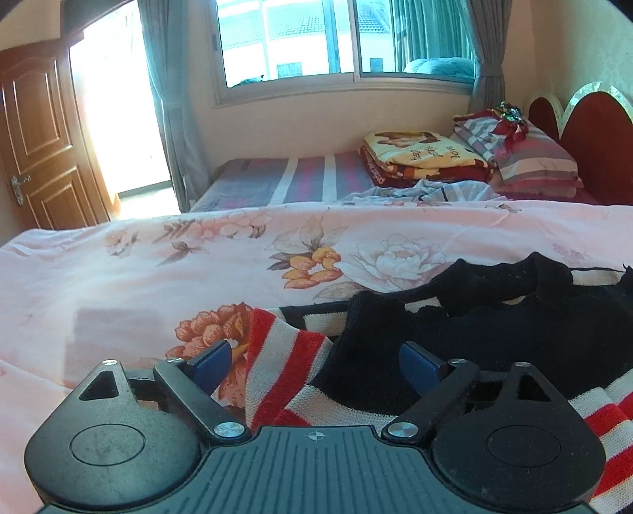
Query: Give me the depth of the spot at pixel (501, 226). [centimeters] Leave out the unit.
Result: 30.7
Query: Looking at this photo, what's the depth of the pink floral quilt at pixel (158, 276), in centimeters? Leave out the unit.
Result: 29.0
Query: Which is further into the scene, the small knit sweater at pixel (495, 328) or the spot at pixel (138, 280)?
Result: spot at pixel (138, 280)
Query: Estimate the real-world distance between the pink floral quilt at pixel (158, 276) and the small knit sweater at pixel (495, 328). [centimeters] Leave out the unit.
Result: 32.3
Query: Compute the depth of the spot at pixel (294, 147) in camera coordinates. [centimeters] Leave out the unit.
Result: 163.7
Query: Depth-wise, the spot at pixel (503, 263) or the spot at pixel (158, 182): which comes first?
Result: spot at pixel (503, 263)
Query: Estimate how far from the lens the spot at pixel (228, 68) is. [centimeters] Leave out the unit.
Result: 147.3
Query: What's the depth to the spot at pixel (308, 123), in centimeters? Leave out the unit.
Result: 156.4
